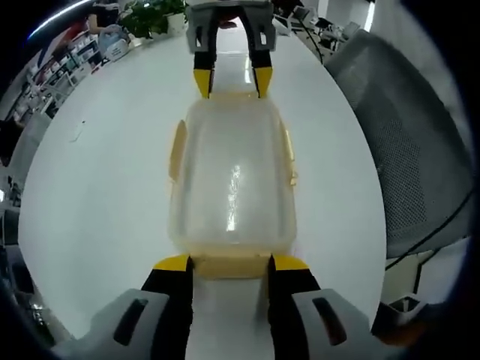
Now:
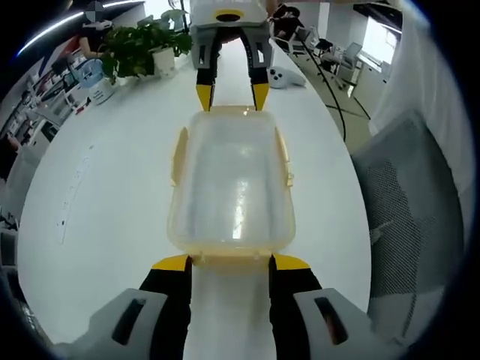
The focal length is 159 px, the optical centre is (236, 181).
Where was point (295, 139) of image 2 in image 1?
[277, 51]
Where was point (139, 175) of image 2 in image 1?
[163, 69]
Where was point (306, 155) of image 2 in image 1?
[284, 57]
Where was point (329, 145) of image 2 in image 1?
[304, 57]
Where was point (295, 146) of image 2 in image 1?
[276, 53]
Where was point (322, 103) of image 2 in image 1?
[302, 43]
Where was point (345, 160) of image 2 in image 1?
[317, 64]
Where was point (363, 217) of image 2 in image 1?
[336, 88]
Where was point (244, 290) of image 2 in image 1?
[240, 101]
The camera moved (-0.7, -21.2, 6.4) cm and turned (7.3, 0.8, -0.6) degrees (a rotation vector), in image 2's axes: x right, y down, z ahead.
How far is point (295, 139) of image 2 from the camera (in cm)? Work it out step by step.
Match in image 1: (277, 51)
Lens distortion: too large to triangulate
Depth ≈ 26.9 cm
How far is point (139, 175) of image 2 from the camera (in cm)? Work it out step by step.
Match in image 1: (163, 69)
Lens distortion: too large to triangulate
Depth ≈ 23.3 cm
